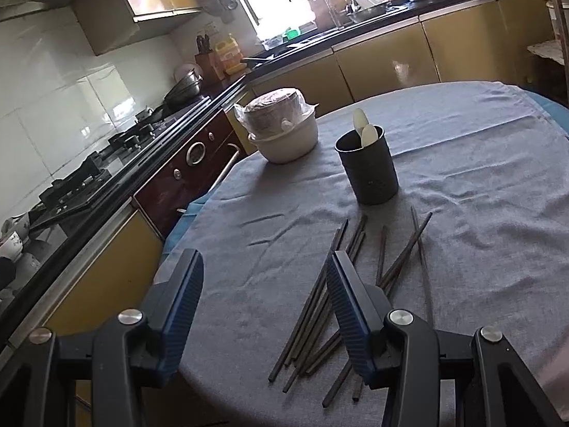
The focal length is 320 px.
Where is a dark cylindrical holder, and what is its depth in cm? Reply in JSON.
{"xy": [367, 164], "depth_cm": 44.2}
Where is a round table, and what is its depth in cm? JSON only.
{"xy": [514, 201], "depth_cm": 31.6}
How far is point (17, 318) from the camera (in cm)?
34.8
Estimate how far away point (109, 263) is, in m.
0.567
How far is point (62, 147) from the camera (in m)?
1.097
